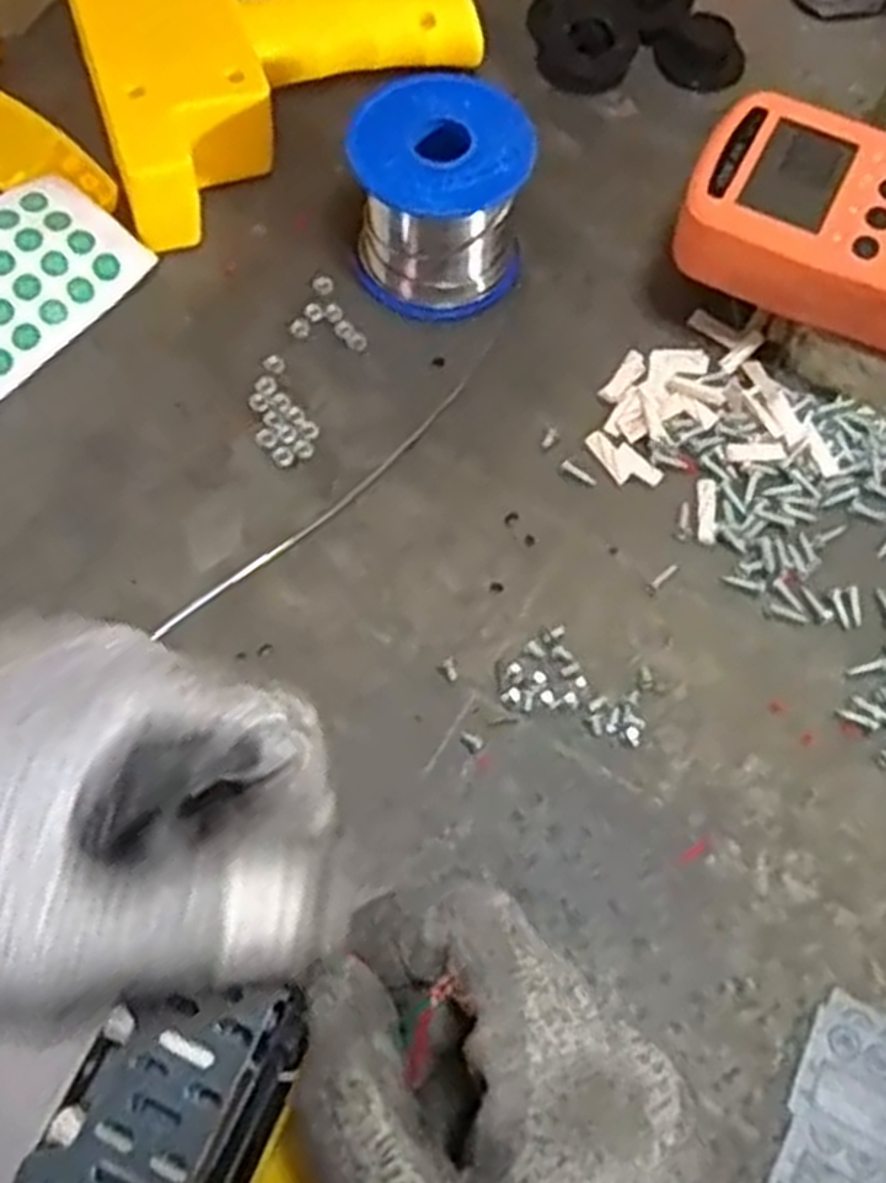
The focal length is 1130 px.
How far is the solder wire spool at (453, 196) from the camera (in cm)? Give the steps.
Opposite edges: (441, 71), (441, 321)
Actual span ≈ 9.0 cm
Span in pixels = 321 - 71 = 250 px
Depth = focal length × actual span / span in pixels = 1130 × 9.0 / 250 = 40.7 cm
